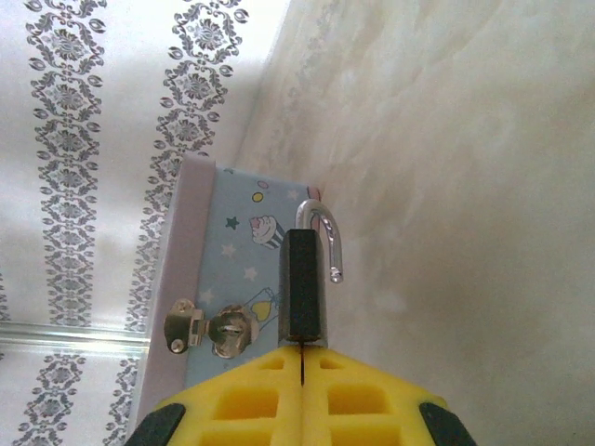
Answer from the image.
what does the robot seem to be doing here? It seems to be handling an open padlock next to a latched box, either fitting it or taking it off.
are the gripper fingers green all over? No, the gripper fingers are yellow with some dark parts, not green.
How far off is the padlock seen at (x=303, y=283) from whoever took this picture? Around 93 millimetres.
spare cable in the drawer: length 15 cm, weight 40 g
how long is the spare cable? The spare cable is 15 cm long.
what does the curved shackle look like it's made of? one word Metal
